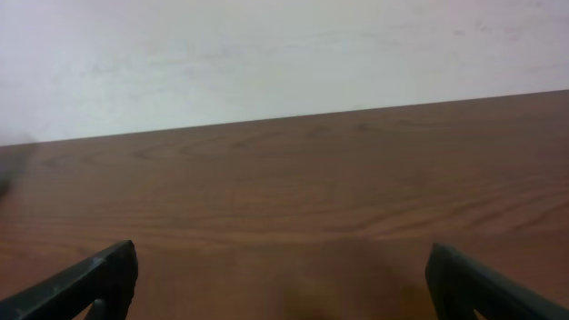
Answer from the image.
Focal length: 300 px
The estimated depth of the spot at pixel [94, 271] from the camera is 7.4 centimeters.
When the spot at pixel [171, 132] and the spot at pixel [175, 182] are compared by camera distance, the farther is the spot at pixel [171, 132].
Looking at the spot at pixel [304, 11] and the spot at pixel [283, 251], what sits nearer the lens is the spot at pixel [283, 251].
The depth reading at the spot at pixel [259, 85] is 58.8 centimeters.
